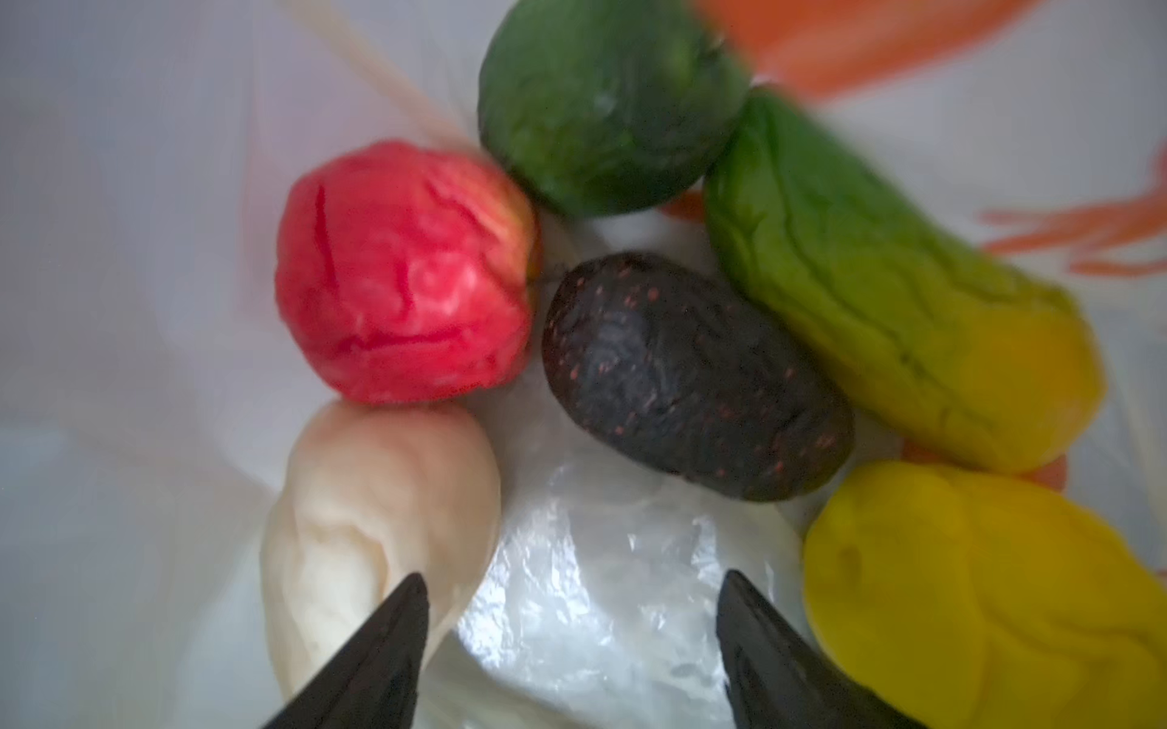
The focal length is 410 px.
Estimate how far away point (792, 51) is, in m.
0.146
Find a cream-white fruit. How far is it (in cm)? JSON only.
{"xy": [338, 553], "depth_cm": 9.5}
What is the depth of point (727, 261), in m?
0.114
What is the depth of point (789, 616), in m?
0.142
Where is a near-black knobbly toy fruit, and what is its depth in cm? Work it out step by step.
Location: (678, 373)
Edges: (548, 313), (851, 448)
Span in the image = sqrt((851 - 548)^2 + (448 - 313)^2) = 332 px
Real span ≈ 8.5 cm
Depth = focal length * real span / span in the image = 410 * 8.5 / 332 = 10.5 cm
